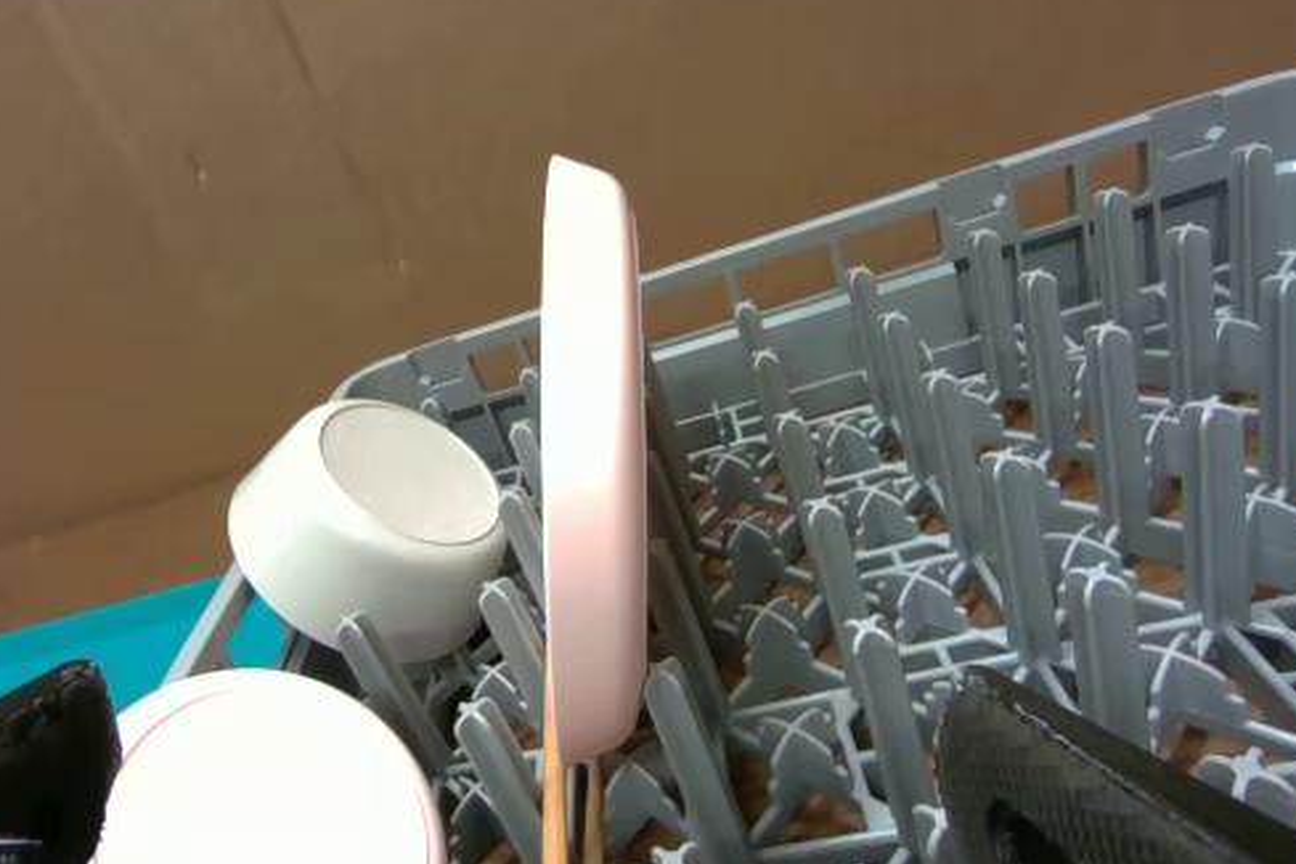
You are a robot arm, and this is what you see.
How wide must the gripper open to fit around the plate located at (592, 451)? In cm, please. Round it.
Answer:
About 2 cm, judging by the image.
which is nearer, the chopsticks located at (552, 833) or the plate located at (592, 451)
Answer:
The plate is closer to the camera.
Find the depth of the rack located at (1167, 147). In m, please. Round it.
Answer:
Close to 0.39 m.
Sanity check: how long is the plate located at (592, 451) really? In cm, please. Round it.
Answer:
Around 15 cm, longest side.
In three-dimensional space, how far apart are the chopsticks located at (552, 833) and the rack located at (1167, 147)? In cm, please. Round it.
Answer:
roughly 40 cm
